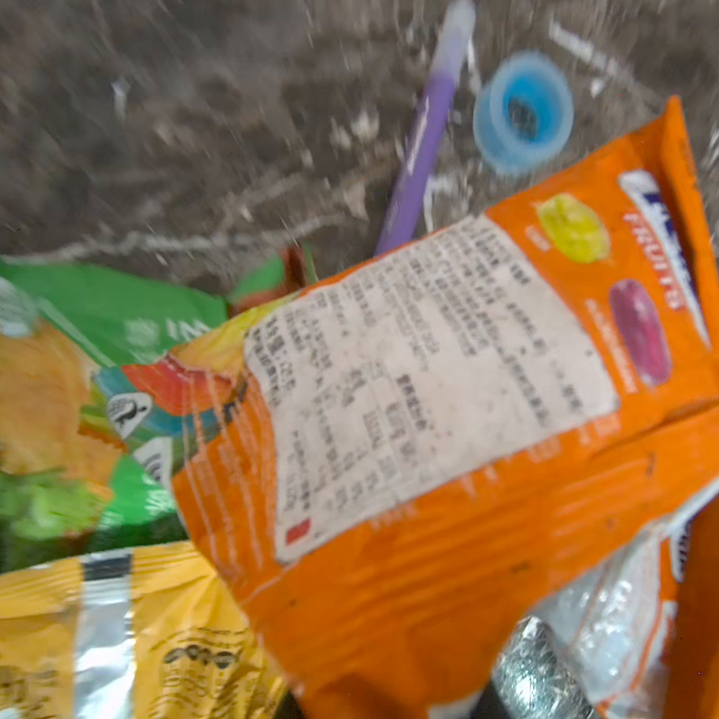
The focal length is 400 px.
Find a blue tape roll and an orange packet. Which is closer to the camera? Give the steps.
Blue tape roll: at (522, 115), depth ≈ 21.4 cm
Orange packet: at (490, 405), depth ≈ 6.2 cm
Comparison: 6.2 < 21.4
Closer: orange packet
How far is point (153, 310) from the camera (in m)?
0.142
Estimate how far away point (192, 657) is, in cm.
14.4
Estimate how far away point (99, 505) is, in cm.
14.2
